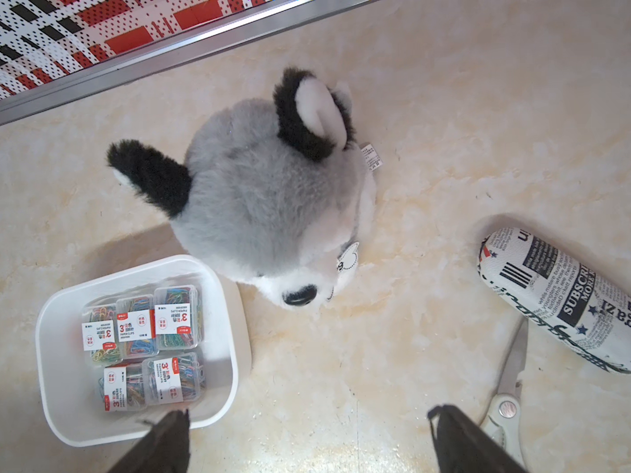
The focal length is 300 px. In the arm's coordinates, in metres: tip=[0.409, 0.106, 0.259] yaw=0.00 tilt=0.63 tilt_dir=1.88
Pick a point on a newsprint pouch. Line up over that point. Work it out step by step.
Newsprint pouch: at (567, 301)
Where the gripper would land: (359, 341)
Offset right in the image ≈ 0.185 m
Offset up in the image ≈ 0.041 m
Image right, in the arm's axes = (cos(yaw), sin(yaw)) = (cos(0.00), sin(0.00)) = (1.000, 0.000)
Image up, in the arm's axes = (-sin(yaw), cos(yaw)) = (0.000, 1.000)
Move = offset right × image right + offset up × image up = 0.185 × (1.000, 0.000) + 0.041 × (0.000, 1.000) = (0.185, 0.041) m
Target = tip + move = (0.409, 0.106) + (0.185, 0.041) = (0.594, 0.147) m
Length of the move = √(0.185² + 0.041²) = 0.189 m
Already lined up (within 0.02 m)? 0.189 ≥ 0.02, so no
